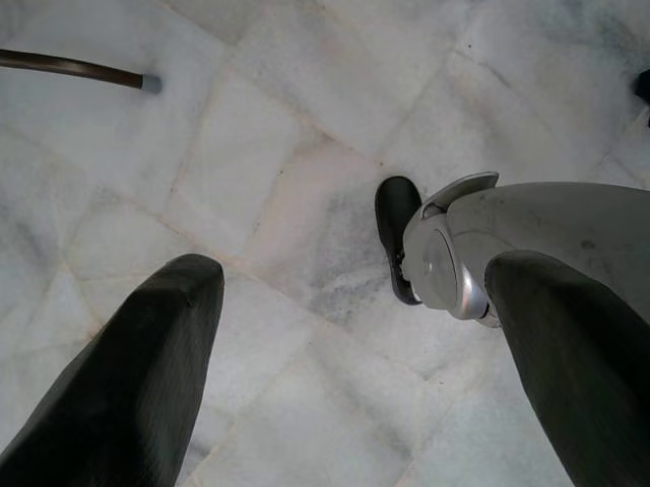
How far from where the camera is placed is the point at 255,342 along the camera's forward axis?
2.180 ft

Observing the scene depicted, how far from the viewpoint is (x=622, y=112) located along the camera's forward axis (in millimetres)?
591

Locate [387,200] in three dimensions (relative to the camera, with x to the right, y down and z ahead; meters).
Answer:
(0.083, -0.061, 0.601)

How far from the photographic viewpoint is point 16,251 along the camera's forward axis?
26.64 inches

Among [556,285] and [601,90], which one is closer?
[556,285]

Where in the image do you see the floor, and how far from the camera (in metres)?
(275,133), 0.625 metres

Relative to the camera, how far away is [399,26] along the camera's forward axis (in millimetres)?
597

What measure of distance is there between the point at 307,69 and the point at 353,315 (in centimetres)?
37.5

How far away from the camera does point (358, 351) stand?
2.143ft

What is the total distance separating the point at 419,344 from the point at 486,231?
1.492 ft

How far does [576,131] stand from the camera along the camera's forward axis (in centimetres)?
59.8

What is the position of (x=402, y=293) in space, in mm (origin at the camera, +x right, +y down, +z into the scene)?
(107, 75, 615)

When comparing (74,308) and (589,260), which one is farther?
(74,308)

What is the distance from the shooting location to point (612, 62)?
585mm

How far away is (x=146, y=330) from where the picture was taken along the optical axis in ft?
0.207

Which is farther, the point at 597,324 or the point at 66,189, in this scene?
the point at 66,189

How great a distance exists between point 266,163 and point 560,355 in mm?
591

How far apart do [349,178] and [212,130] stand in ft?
0.721
